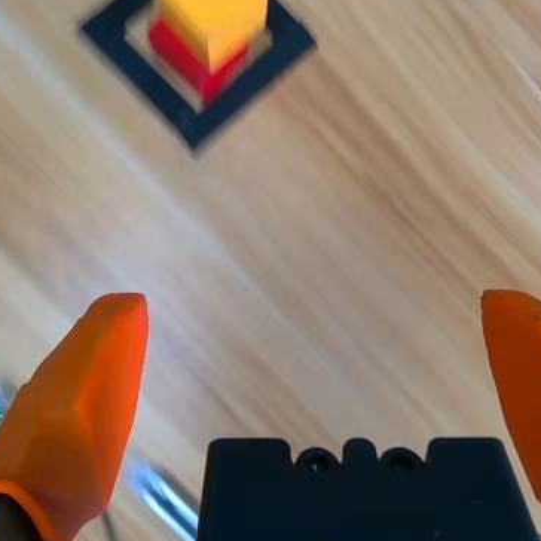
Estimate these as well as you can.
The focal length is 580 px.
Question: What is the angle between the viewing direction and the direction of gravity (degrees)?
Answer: 4

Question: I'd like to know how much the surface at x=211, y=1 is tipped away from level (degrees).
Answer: 1

